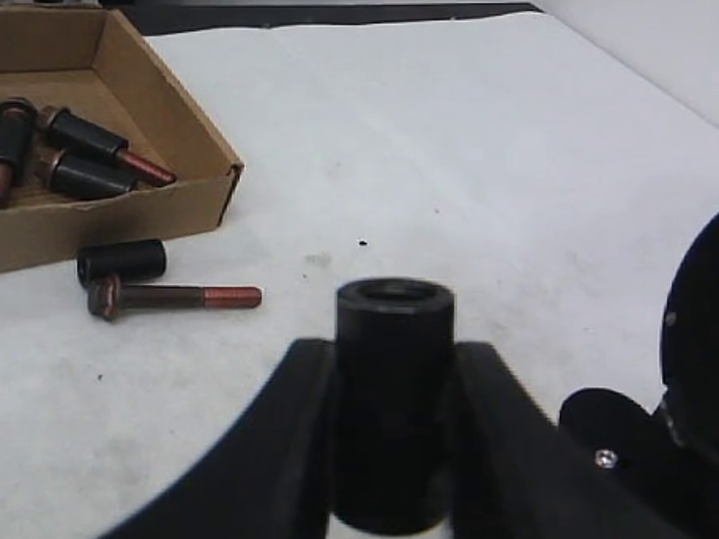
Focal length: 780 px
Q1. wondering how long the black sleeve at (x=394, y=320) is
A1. ~3.6 cm.

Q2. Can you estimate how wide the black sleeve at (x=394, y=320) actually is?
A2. ~1.5 cm.

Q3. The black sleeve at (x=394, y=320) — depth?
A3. ~10.6 cm.

